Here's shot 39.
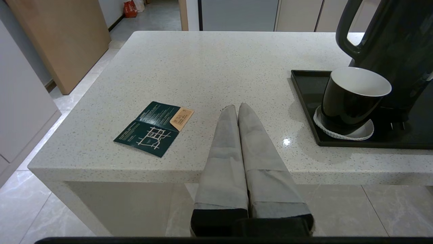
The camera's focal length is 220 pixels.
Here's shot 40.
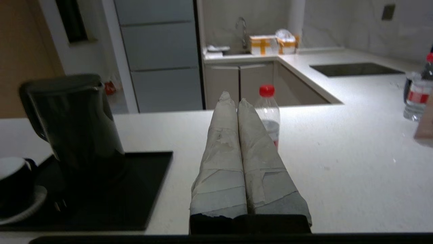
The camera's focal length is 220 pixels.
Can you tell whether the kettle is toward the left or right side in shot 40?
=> Left.
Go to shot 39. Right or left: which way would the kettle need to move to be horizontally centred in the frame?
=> Left.
